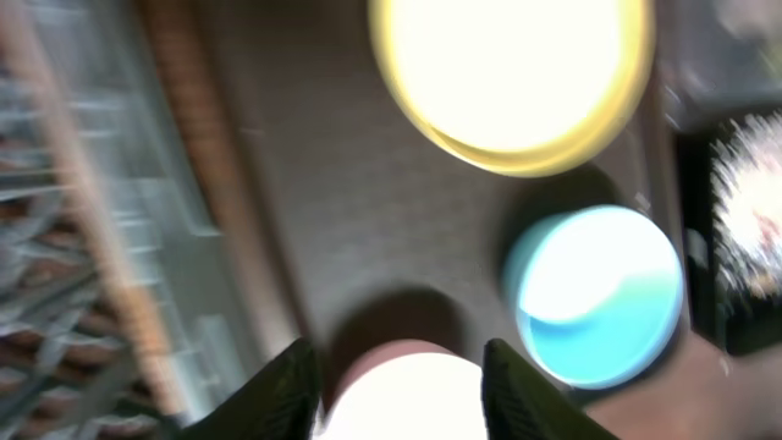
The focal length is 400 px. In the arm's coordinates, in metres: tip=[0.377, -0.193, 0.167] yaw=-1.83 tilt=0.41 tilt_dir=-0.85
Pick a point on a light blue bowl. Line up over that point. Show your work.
Light blue bowl: at (593, 281)
Spot straight below the gripper: (330, 241)
Gap right in the image ~ 0.200 m
Gap up in the image ~ -0.038 m
Image right, in the arm's axes = (cos(yaw), sin(yaw)) = (cos(-1.83), sin(-1.83)) = (-0.256, -0.967)
Image up, in the arm's axes = (-sin(yaw), cos(yaw)) = (0.967, -0.256)
Move = gap right * image right + gap up * image up = 0.200 * (-0.256, -0.967) + (-0.038) * (0.967, -0.256) = (-0.088, -0.184) m
Target = tip + move = (0.377, -0.193) + (-0.088, -0.184) = (0.289, -0.377) m
Length of the move = sqrt((-0.088)**2 + (-0.184)**2) = 0.204 m
Lined up to begin with (within 0.02 m)? 0.204 >= 0.02, so no
